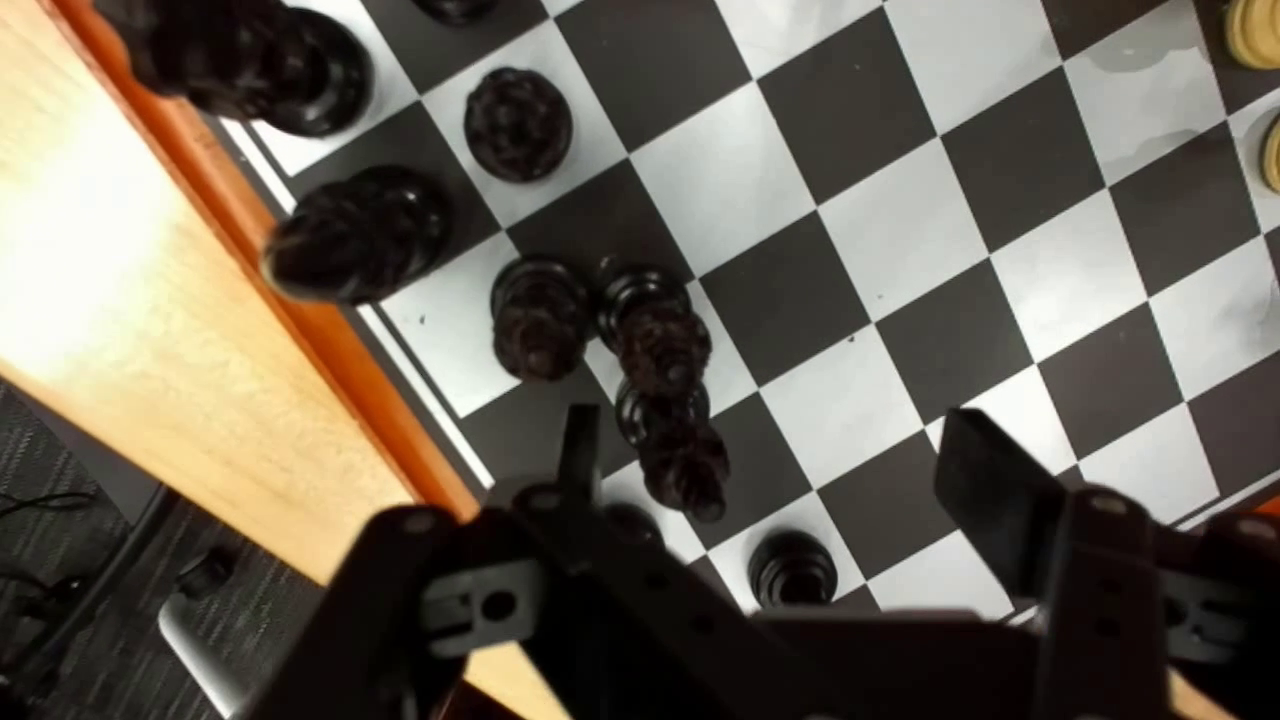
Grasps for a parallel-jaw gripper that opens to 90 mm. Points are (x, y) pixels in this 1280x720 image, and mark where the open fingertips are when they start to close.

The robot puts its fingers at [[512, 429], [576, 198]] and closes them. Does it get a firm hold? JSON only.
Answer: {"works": true}

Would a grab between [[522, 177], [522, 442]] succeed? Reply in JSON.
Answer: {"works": true}

